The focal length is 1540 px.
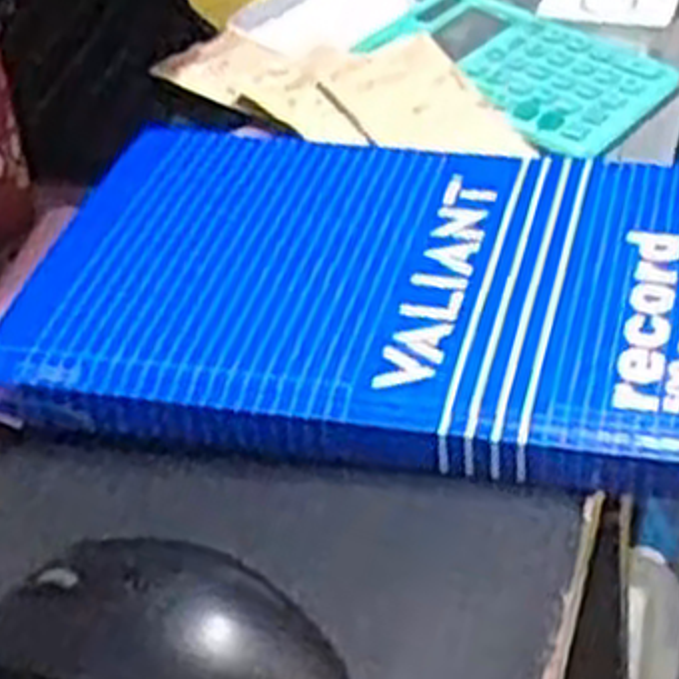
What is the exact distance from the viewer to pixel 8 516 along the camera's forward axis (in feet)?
1.81

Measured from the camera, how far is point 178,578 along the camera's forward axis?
1.572ft

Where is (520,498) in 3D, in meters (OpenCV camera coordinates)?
(0.061, 0.054, 0.527)

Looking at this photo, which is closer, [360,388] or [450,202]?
[360,388]

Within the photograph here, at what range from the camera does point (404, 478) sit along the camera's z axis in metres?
0.54

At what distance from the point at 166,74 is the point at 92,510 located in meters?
0.29

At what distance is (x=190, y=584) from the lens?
1.569 feet

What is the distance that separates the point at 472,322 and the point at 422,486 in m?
0.07

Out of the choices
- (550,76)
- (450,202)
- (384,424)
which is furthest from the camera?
(550,76)

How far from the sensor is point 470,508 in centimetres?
52.6

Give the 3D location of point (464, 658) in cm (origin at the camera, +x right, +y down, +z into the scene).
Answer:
(3.8, 9.6, 47.8)

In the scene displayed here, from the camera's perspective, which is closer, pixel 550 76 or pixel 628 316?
pixel 628 316

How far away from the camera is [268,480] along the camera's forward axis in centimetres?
54.7

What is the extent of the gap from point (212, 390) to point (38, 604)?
4.17 inches

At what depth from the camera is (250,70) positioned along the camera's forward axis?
2.477ft

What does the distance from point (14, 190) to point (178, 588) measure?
26.7cm

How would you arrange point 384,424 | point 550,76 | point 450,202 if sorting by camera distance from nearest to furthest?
point 384,424
point 450,202
point 550,76

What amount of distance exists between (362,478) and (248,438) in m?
0.04

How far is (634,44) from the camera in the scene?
0.78m

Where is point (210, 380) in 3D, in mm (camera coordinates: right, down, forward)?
(-45, 14, 560)

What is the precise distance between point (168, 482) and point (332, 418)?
6.1 centimetres

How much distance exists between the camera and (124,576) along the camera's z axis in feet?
1.58
